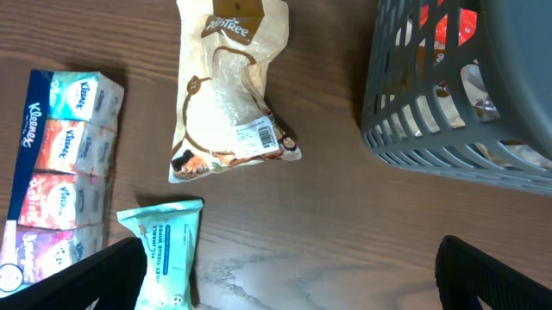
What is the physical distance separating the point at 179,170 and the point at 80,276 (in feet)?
0.872

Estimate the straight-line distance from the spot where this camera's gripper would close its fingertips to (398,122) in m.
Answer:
0.163

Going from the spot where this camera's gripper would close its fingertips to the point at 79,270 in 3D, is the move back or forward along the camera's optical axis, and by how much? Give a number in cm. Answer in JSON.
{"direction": "back", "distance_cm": 2.4}

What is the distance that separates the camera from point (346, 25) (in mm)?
367

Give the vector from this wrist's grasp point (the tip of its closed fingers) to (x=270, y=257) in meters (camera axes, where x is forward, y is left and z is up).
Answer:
(0.237, 0.008, -0.088)

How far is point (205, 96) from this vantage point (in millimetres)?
329

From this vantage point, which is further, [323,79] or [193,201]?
[323,79]

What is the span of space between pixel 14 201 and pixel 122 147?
0.111 meters

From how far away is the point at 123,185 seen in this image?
1.093 ft

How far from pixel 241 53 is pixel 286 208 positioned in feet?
0.618

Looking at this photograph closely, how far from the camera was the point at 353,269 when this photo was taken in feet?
1.100

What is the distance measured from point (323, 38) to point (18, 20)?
38.4cm

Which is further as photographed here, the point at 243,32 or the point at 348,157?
the point at 348,157

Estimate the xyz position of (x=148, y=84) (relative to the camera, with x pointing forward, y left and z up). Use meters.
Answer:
(0.347, 0.161, 0.088)

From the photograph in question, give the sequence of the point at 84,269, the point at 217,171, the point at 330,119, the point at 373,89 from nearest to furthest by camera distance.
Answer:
the point at 84,269 → the point at 373,89 → the point at 217,171 → the point at 330,119

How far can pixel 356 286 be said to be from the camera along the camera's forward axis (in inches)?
13.14

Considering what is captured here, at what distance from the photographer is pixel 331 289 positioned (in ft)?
1.089

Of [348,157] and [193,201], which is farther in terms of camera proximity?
[348,157]

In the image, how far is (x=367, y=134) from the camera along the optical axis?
306 mm

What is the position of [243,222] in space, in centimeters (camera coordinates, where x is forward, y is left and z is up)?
(33.5, 4.1, -8.1)

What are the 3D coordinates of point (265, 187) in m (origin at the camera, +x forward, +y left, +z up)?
(0.341, 0.015, -0.039)

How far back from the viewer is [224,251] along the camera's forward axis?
0.331 m

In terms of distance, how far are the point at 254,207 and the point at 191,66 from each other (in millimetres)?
188

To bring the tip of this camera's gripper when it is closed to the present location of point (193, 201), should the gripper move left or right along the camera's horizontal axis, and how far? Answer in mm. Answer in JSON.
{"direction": "left", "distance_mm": 97}

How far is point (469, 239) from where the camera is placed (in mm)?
345

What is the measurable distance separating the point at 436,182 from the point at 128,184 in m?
0.379

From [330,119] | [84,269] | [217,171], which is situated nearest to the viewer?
[84,269]
